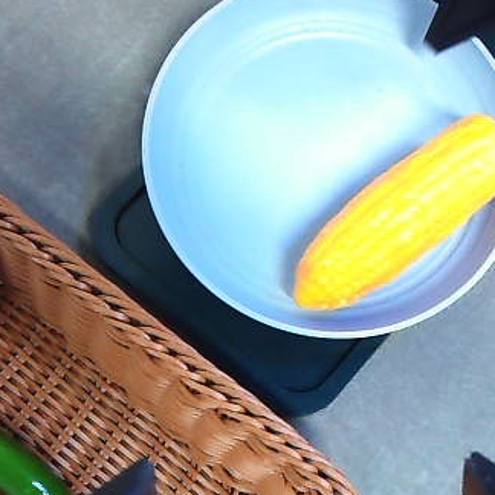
Q1. To slide the basket located at (61, 361) to the nearest side edge of the photo, which way should it move, right or left?
a: right
b: left
A1. b

Q2. To push the basket located at (61, 361) out of the shot without it ever being centred, should the camera turn left or right?
a: right
b: left
A2. a

